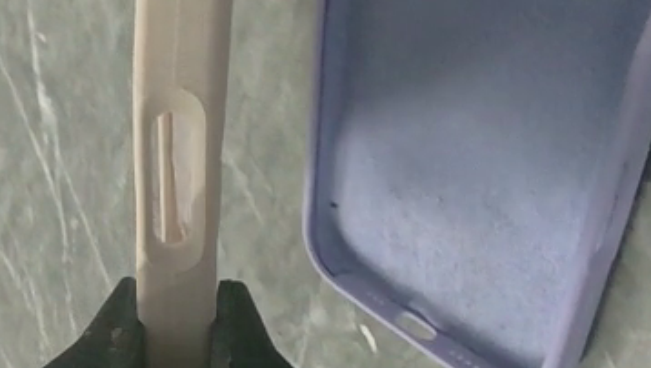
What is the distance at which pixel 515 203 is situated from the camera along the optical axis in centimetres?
17.5

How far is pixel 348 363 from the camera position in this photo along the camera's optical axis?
234 millimetres

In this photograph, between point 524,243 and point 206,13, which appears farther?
point 524,243

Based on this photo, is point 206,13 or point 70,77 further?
point 70,77

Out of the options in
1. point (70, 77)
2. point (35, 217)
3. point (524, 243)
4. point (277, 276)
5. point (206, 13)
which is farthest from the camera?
point (35, 217)

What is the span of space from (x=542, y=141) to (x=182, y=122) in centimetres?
8.7

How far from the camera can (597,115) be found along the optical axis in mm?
155

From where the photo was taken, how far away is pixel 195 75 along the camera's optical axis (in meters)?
0.103

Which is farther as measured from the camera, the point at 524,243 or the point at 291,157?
the point at 291,157

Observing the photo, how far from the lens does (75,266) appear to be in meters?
0.361

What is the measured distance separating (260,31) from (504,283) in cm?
9.2

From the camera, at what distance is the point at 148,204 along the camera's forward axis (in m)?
0.108

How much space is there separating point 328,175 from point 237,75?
4.3cm

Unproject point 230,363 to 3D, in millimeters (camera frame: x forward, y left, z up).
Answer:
(99, 12, -23)

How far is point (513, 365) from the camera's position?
7.40 inches

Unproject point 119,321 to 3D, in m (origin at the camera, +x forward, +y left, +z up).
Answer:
(0.114, 0.031, -0.020)

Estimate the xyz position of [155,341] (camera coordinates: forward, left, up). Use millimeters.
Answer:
(113, 25, -23)

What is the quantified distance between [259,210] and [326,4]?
0.075m

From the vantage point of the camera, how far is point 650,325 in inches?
6.42

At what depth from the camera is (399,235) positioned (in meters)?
0.202

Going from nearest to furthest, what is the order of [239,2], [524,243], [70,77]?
[524,243]
[239,2]
[70,77]

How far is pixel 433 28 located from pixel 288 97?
55mm
